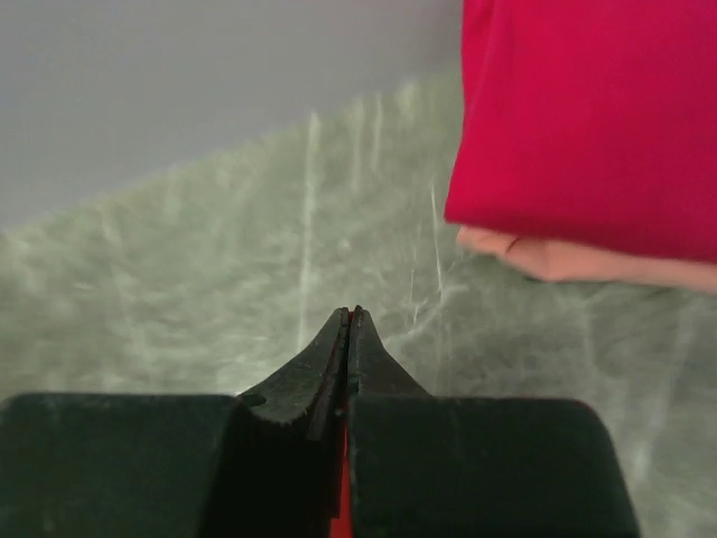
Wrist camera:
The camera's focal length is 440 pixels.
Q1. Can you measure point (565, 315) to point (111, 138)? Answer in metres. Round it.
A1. Roughly 0.42 metres in a straight line.

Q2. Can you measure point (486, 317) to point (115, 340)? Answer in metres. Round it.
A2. Roughly 0.36 metres in a straight line.

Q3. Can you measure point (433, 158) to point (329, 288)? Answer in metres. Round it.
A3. Roughly 0.15 metres in a straight line.

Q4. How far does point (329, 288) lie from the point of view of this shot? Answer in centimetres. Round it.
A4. Close to 39 centimetres.

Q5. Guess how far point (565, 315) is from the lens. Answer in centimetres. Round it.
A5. The camera is 34 centimetres from point (565, 315).

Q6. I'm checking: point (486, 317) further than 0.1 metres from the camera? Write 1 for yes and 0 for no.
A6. 1

